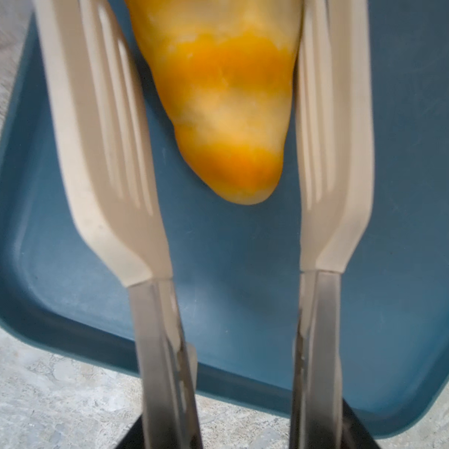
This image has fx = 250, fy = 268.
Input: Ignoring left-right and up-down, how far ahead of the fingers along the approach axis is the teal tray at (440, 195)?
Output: 7.7 cm
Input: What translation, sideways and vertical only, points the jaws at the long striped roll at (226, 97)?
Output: left: 0.4 cm, up: 9.0 cm
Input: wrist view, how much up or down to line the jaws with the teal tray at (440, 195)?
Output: up: 4.5 cm
